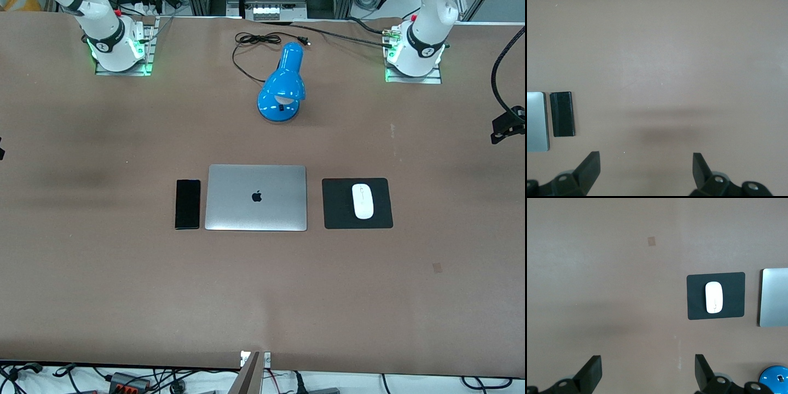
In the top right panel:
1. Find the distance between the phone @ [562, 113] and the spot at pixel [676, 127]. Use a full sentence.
Going straight from the phone @ [562, 113] to the spot at pixel [676, 127] covers 40.6 cm.
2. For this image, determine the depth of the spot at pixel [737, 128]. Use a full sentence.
Relative to the camera, the spot at pixel [737, 128] sits at a depth of 55.7 cm.
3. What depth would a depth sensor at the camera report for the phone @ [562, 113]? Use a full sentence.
The camera is separated from the phone @ [562, 113] by 55.1 cm.
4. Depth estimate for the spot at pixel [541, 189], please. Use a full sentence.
The z-distance from the camera to the spot at pixel [541, 189] is 10.2 cm.
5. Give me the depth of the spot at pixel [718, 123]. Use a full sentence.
From where the picture was taken, the spot at pixel [718, 123] is about 55.5 cm away.
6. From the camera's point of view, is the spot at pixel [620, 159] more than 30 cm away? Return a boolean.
true
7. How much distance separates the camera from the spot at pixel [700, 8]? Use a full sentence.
As far as I can tell, the spot at pixel [700, 8] is 52.1 cm from the camera.
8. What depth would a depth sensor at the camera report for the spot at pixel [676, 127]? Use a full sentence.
Along the camera's viewing axis, the spot at pixel [676, 127] is 55.7 cm out.
